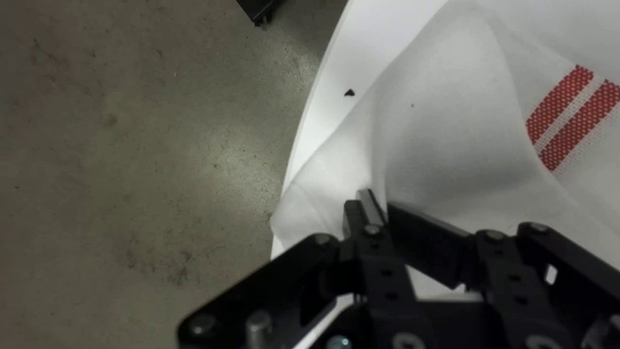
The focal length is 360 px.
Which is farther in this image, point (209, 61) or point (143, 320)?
point (143, 320)

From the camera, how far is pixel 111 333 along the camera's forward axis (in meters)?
1.176

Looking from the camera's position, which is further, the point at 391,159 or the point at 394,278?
the point at 391,159

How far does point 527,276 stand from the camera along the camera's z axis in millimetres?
94

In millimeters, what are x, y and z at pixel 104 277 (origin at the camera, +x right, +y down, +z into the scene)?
(-659, 331, 1142)

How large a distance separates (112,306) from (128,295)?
7.8cm

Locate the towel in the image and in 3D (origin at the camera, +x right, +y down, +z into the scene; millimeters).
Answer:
[450, 131], at (65, -20, 164)

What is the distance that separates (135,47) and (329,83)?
3.244 feet

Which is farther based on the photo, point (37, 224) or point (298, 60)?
point (37, 224)

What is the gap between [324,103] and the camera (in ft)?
0.635

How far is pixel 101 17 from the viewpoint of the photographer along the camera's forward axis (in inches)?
39.28

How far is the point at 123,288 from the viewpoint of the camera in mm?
1137

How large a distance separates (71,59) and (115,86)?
15.7 cm

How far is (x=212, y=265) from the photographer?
3.489 feet

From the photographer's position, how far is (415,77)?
0.545 ft

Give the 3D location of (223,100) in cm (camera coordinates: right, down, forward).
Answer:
(-23.4, -20.1, 96.5)

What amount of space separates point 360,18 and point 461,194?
0.334ft

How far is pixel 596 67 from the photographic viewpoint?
164 mm
